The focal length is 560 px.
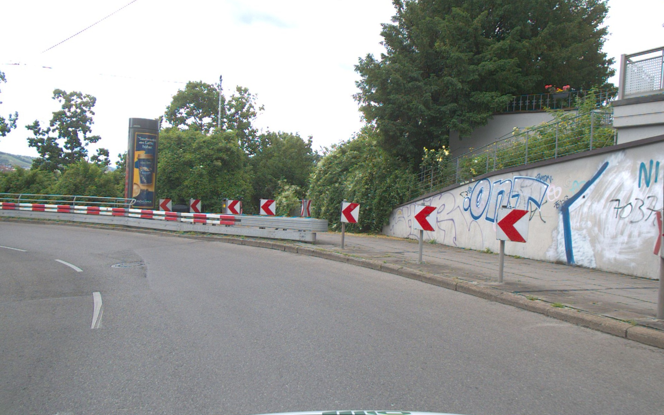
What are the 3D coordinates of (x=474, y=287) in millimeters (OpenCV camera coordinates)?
(2206, 1274, 8999)

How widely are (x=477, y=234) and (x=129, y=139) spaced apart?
1851cm

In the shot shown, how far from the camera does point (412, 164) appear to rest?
22986mm

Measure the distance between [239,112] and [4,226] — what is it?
24257 mm

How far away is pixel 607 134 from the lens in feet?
44.5

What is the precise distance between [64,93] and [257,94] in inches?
574

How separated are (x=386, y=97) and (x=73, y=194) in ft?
70.4

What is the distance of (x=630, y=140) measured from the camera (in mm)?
12106

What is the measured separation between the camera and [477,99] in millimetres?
18673

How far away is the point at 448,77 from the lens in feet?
58.9

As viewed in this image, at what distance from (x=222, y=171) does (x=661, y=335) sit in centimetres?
2965

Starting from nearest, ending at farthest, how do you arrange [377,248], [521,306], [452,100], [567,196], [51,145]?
[521,306] → [567,196] → [377,248] → [452,100] → [51,145]

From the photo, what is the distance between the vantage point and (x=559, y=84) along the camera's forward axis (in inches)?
859

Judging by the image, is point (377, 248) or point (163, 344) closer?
point (163, 344)

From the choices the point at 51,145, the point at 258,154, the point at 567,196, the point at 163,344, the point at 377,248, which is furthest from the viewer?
the point at 258,154

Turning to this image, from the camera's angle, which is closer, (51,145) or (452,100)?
(452,100)

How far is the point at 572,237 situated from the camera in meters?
12.4

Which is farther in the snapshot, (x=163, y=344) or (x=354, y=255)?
(x=354, y=255)

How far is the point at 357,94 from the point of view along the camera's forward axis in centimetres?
2050

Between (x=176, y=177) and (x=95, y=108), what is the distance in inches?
484

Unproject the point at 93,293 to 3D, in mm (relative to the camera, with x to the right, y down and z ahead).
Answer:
(-4212, 1470, 9656)

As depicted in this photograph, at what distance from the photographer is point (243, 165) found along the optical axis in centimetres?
3545

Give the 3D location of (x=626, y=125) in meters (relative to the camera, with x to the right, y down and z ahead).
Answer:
(6.27, -1.63, 12.11)
